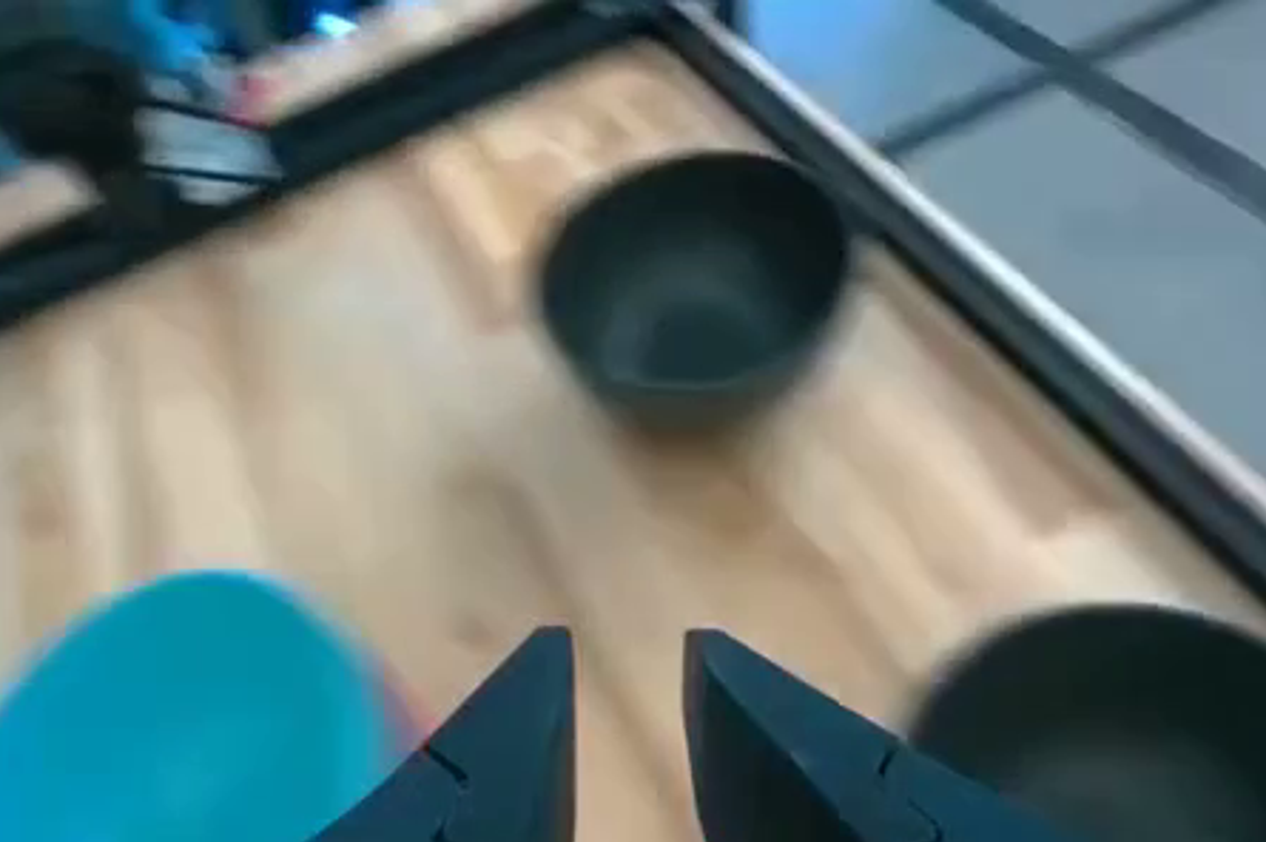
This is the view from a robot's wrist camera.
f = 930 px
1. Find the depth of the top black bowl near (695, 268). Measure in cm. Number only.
46.2
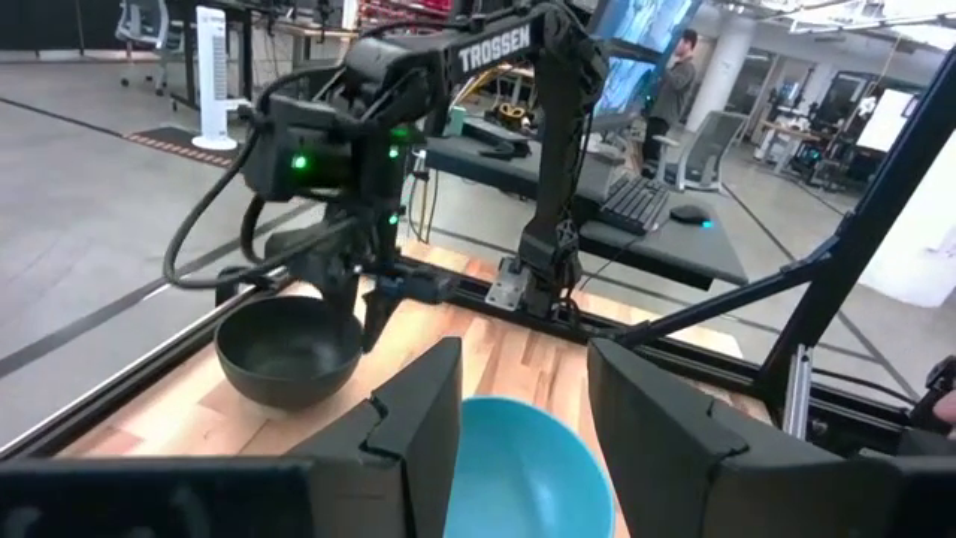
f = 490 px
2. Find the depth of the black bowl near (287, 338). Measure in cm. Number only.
57.0
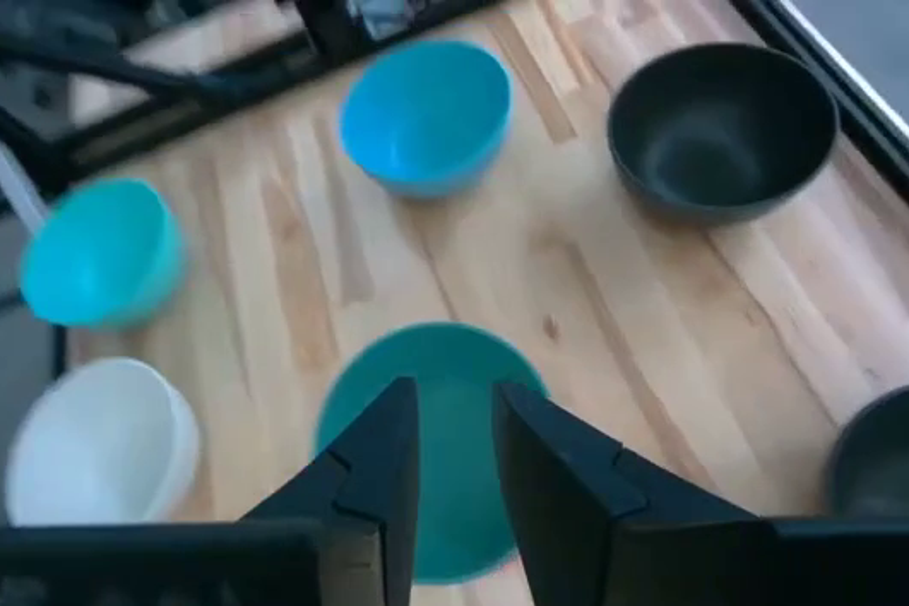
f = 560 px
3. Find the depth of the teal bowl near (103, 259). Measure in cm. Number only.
55.2
